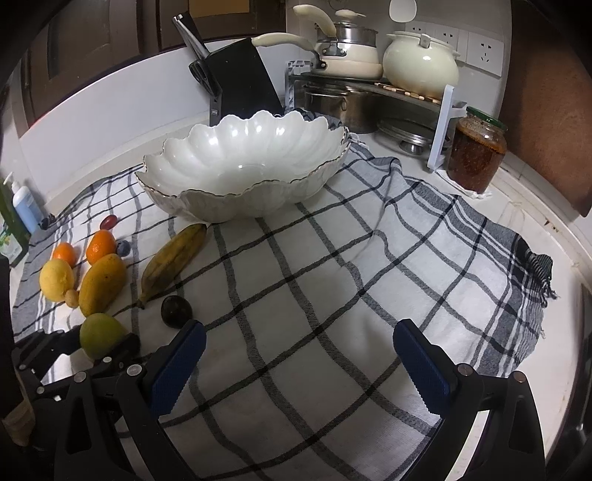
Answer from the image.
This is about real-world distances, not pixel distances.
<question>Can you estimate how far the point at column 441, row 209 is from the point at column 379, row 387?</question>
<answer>Best guess: 23.8 cm.</answer>
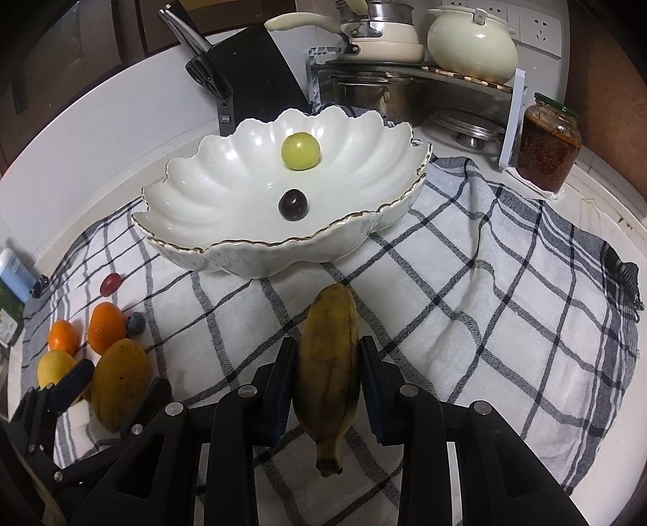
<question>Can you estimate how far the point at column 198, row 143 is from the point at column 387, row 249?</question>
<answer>Best guess: 42.7 cm.</answer>
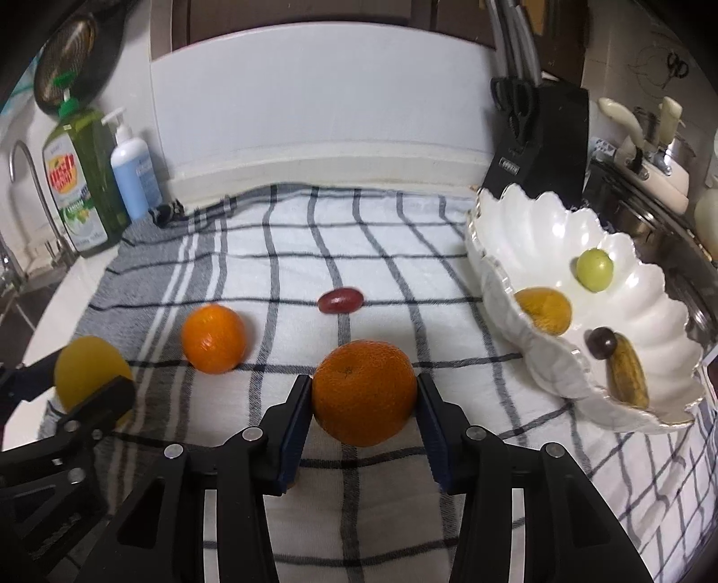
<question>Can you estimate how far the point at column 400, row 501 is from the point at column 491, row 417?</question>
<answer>Best guess: 7.9 cm.</answer>
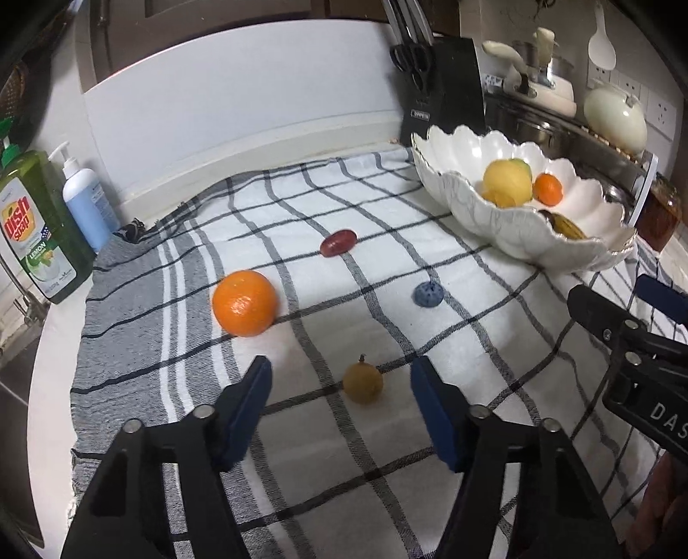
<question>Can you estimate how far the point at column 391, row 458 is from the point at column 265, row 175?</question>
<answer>Best guess: 35.6 cm.</answer>
